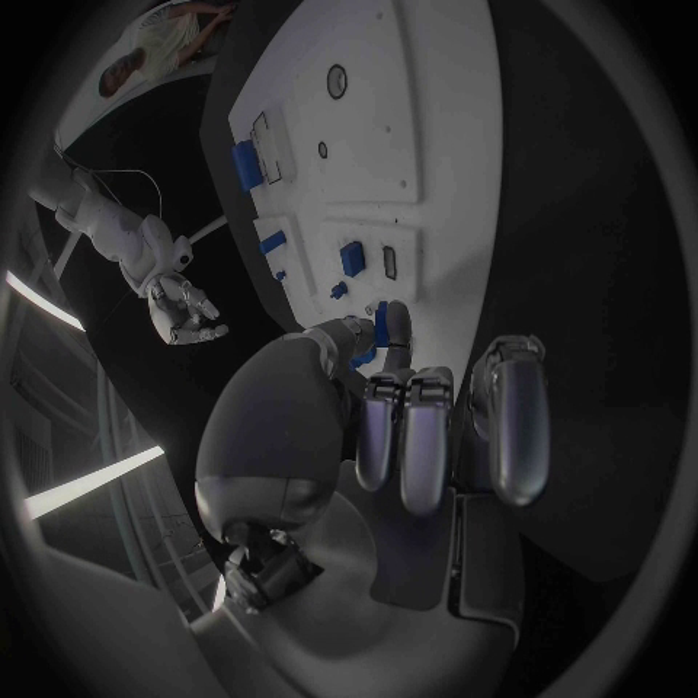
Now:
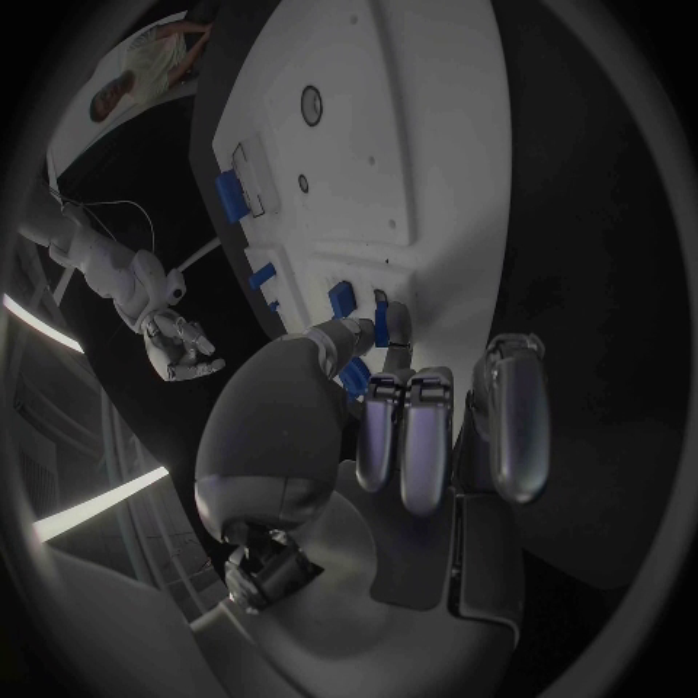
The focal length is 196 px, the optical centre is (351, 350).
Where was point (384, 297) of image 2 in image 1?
[392, 253]
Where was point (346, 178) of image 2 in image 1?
[364, 145]
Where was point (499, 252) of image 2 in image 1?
[494, 210]
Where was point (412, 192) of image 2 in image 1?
[421, 159]
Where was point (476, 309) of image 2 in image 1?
[474, 263]
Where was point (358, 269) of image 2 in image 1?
[369, 229]
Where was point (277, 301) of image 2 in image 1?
[283, 271]
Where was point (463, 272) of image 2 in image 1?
[463, 229]
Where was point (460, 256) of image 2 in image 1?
[461, 215]
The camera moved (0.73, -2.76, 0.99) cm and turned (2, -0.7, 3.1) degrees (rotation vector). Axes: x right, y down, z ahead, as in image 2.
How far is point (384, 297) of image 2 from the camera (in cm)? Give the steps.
Same point in image 1: (392, 253)
Lens distortion: too large to triangulate
Estimated depth ≈ 13.9 cm
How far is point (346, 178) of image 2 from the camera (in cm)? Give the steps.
Same point in image 1: (364, 145)
Lens distortion: too large to triangulate
Estimated depth ≈ 10.5 cm
